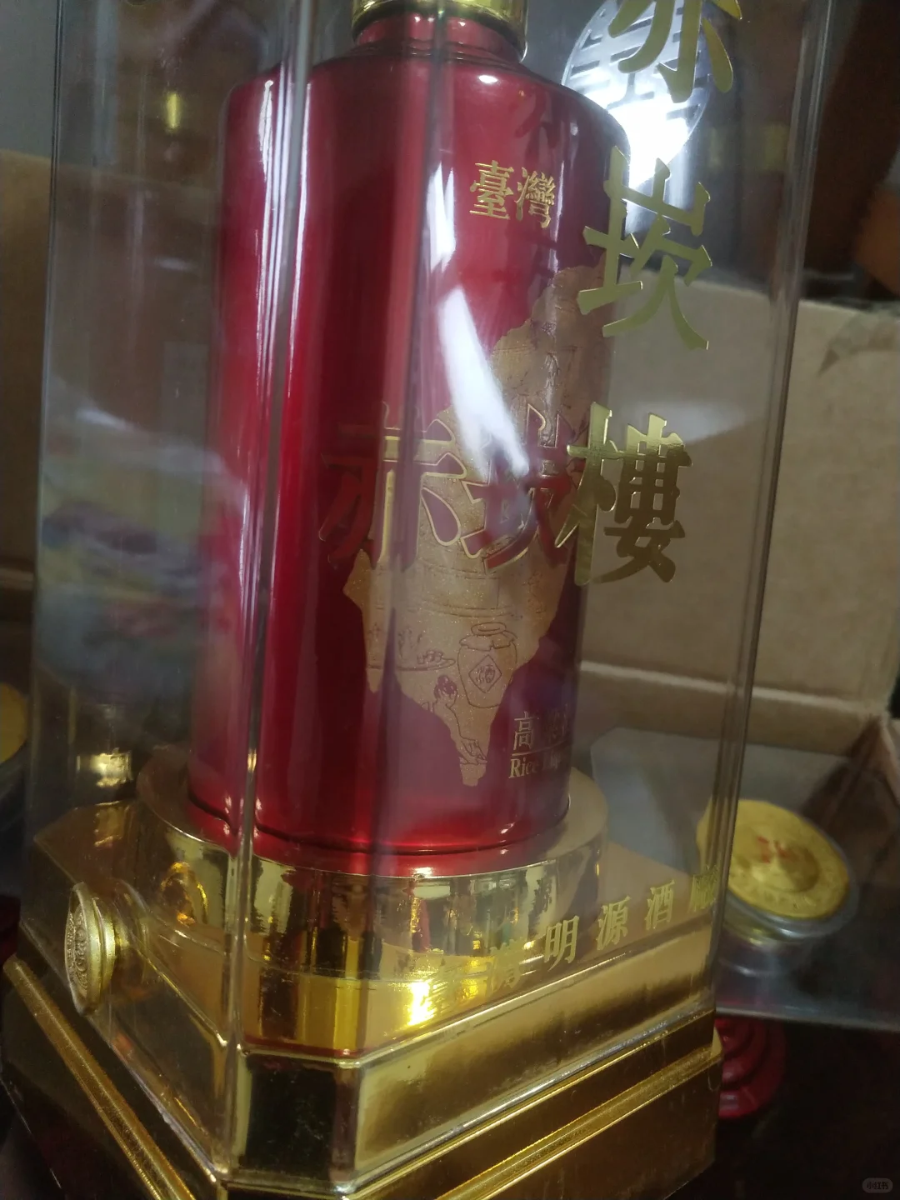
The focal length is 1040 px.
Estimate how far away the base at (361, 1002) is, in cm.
23.3
